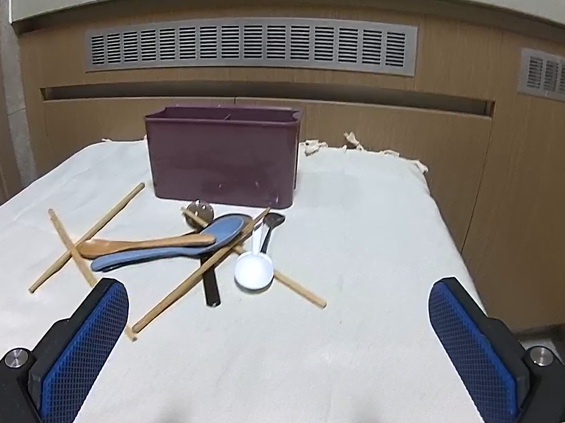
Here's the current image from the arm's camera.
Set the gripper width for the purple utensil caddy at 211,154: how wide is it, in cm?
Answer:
18 centimetres
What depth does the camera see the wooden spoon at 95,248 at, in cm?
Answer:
32 centimetres
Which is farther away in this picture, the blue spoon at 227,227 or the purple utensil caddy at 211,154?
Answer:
the purple utensil caddy
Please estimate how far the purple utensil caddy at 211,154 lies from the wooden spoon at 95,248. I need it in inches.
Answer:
7 inches
